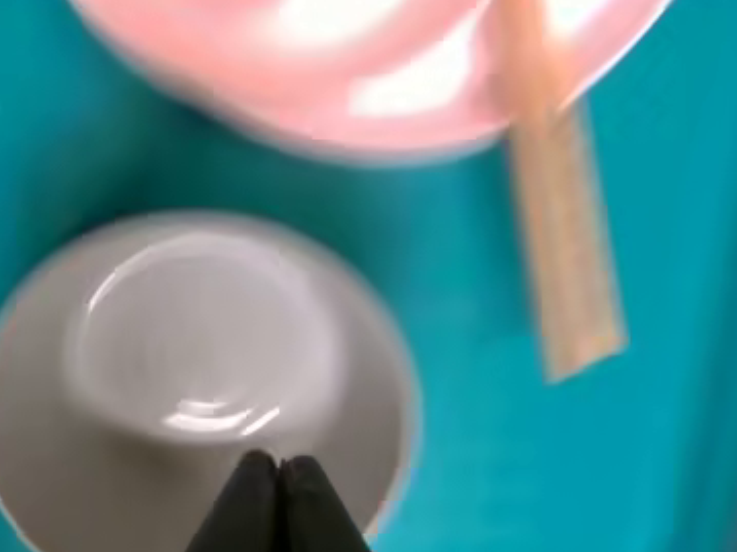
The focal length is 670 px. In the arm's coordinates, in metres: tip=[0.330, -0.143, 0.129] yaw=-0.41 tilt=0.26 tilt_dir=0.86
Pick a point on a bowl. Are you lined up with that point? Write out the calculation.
Bowl: pixel (185, 390)
Spot straight below the gripper: (250, 279)
Offset right in the picture ≈ -0.022 m
Offset up in the picture ≈ -0.040 m
Picture right, in the arm's axes = (cos(yaw), sin(yaw)) = (cos(-0.41), sin(-0.41)) = (0.917, -0.399)
Picture up, in the arm's axes = (-sin(yaw), cos(yaw)) = (0.399, 0.917)
Move = offset right · picture right + offset up · picture up = -0.022 · (0.917, -0.399) + (-0.040) · (0.399, 0.917) = (-0.036, -0.028) m
Goal = tip + move = (0.330, -0.143) + (-0.036, -0.028) = (0.294, -0.171) m
Length of the move = √((-0.036)² + (-0.028)²) = 0.046 m
Lined up (within 0.02 m)? 0.046 ≥ 0.02, so no
